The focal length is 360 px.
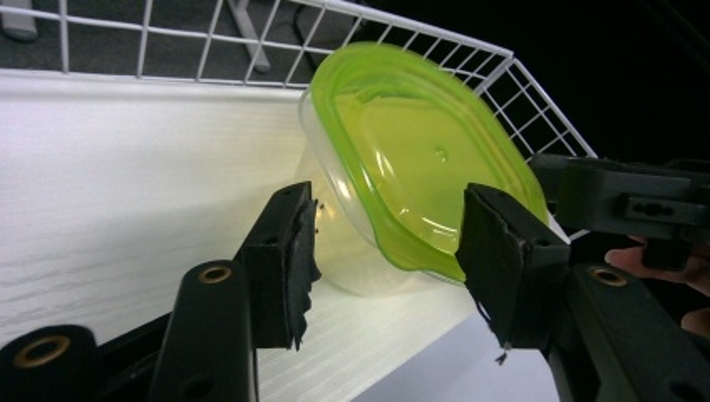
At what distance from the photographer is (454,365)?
1.381 ft

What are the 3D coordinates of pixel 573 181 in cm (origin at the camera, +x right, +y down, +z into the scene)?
(8.4, -0.8, 13.9)

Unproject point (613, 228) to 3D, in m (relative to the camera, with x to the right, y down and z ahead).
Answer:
(0.099, 0.010, 0.138)

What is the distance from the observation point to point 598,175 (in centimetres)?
13.1

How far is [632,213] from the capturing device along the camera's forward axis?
0.431 ft

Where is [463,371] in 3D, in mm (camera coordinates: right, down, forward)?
(126, 199, 424)

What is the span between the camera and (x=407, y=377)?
14.96 inches

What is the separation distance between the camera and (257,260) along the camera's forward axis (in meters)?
0.078

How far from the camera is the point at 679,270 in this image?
0.166m

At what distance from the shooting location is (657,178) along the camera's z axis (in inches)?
5.14

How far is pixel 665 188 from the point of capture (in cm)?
13.0

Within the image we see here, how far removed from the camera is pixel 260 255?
7.8 cm

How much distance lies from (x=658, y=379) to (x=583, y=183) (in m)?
0.108
